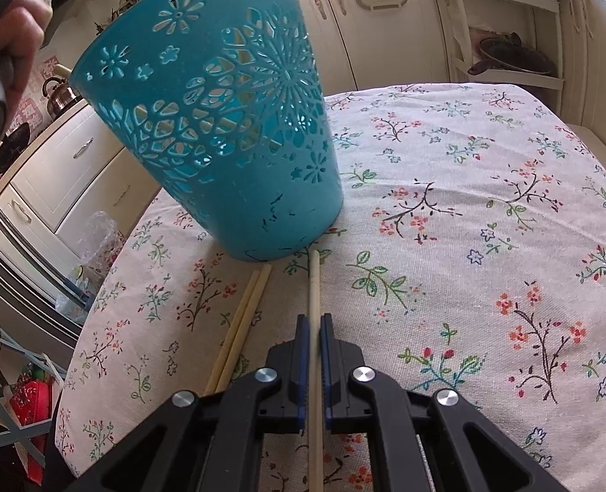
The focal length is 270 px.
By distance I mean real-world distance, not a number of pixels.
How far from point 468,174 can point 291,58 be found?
146mm

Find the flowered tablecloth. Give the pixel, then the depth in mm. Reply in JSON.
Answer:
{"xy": [488, 229], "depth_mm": 131}

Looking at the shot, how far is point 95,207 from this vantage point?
37.82 inches

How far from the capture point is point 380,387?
67 millimetres

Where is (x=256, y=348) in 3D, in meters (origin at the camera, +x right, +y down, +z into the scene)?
(-0.026, 0.055, 0.135)

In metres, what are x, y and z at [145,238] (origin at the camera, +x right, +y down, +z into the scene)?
(-0.174, -0.010, 0.256)

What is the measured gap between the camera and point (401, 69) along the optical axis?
79.4 cm

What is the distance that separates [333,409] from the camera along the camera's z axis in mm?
65

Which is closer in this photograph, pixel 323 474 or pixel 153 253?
pixel 323 474

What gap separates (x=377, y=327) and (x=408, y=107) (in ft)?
0.822

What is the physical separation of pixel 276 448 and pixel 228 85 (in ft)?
0.518

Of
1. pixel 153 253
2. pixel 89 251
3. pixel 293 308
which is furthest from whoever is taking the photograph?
pixel 89 251

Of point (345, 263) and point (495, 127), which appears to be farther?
point (495, 127)

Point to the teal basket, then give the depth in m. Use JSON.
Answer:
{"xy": [228, 143], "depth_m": 0.109}

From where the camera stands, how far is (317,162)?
144mm

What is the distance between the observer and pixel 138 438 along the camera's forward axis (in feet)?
0.146

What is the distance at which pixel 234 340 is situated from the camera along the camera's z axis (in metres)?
0.138

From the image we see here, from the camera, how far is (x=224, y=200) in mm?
133

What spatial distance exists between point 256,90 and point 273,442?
15.6cm
